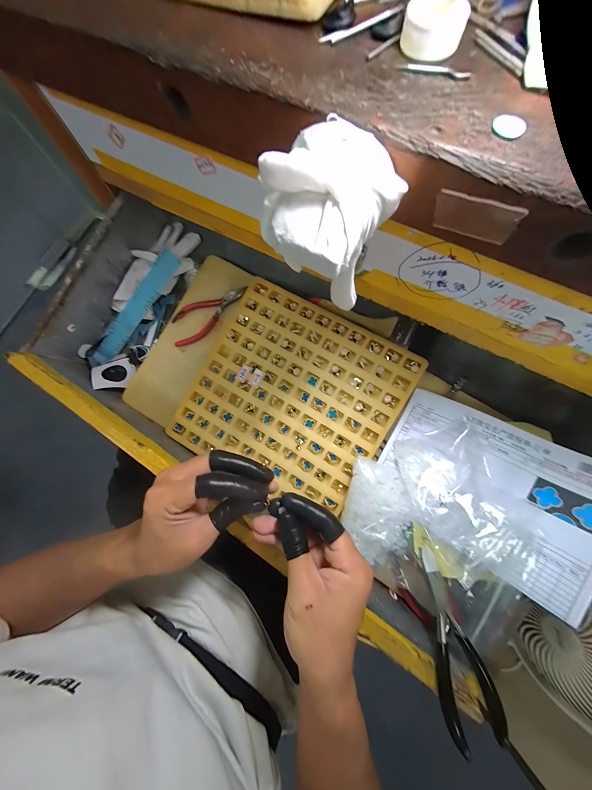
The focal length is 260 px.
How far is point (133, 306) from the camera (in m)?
0.391
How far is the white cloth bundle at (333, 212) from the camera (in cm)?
16.9
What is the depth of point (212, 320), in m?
0.380
